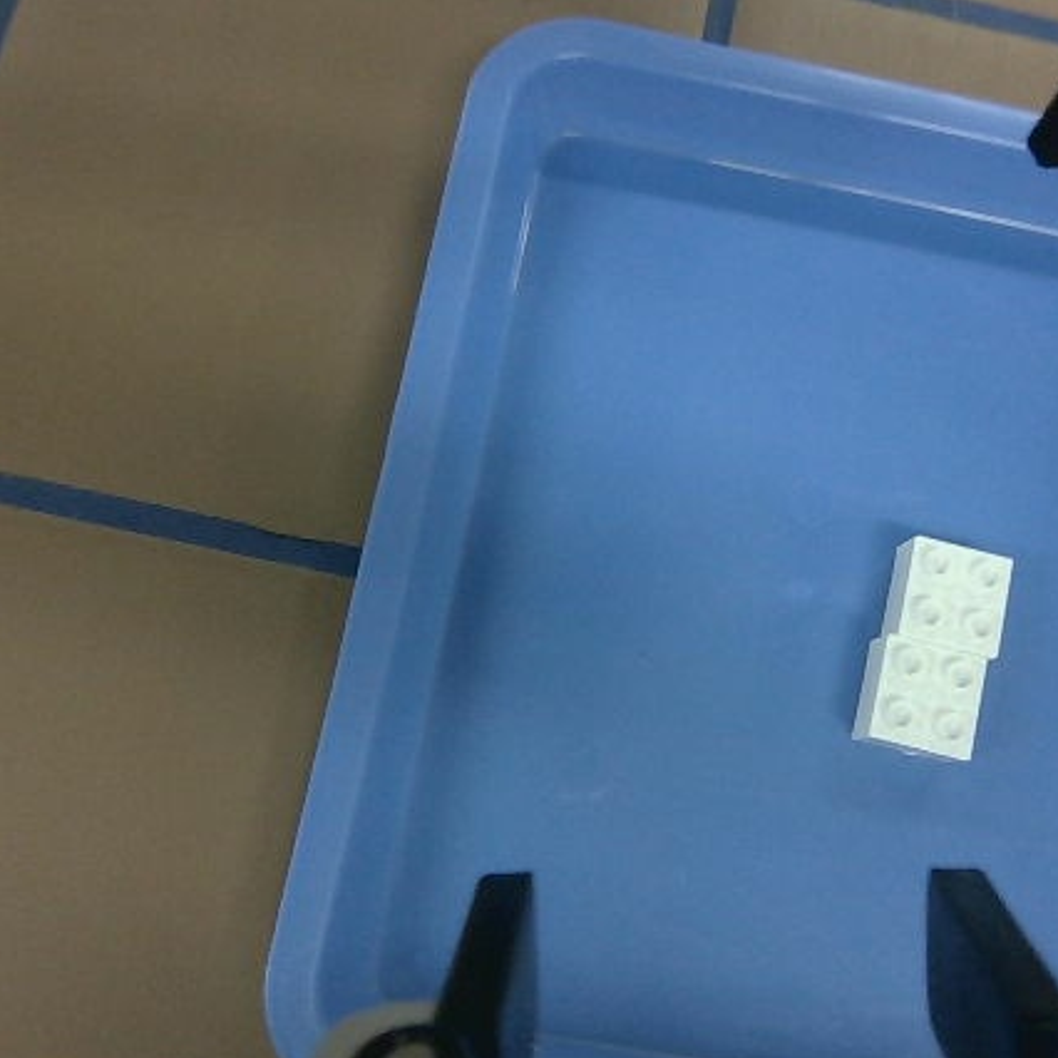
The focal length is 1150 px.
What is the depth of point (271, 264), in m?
0.397
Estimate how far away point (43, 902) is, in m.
0.351
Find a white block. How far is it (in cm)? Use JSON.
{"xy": [949, 589], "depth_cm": 38.1}
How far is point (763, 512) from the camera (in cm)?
39.9
